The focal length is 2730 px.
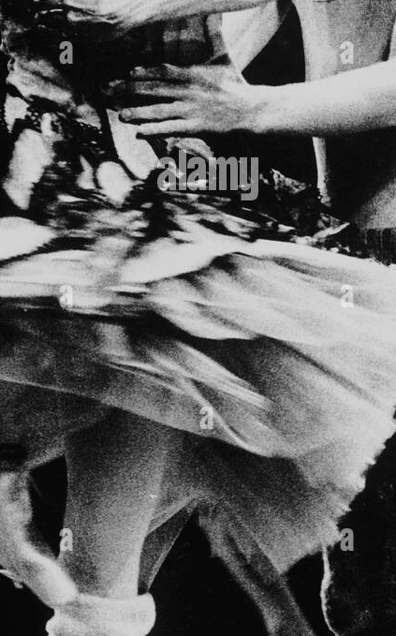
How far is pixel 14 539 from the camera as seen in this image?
198 inches

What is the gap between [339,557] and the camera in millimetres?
5038

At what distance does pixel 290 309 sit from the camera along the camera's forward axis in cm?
490

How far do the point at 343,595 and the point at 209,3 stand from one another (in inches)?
43.9

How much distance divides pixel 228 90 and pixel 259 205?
0.72ft

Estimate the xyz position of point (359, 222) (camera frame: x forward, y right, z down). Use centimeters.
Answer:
(505, 30, -18)

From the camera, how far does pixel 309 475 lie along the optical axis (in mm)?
4911

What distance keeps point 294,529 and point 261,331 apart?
39 cm

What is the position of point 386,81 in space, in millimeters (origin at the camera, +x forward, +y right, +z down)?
(4944, 341, -429)

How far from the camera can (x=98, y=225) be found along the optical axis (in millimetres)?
4920

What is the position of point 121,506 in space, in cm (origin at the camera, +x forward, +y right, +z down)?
(498, -14, 34)

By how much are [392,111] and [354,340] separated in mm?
422

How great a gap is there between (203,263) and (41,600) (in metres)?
0.71

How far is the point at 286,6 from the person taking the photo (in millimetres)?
5013

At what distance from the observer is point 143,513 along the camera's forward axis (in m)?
4.99

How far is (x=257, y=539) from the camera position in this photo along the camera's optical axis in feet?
16.5

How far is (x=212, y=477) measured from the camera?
16.2 feet

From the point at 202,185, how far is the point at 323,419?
0.50m
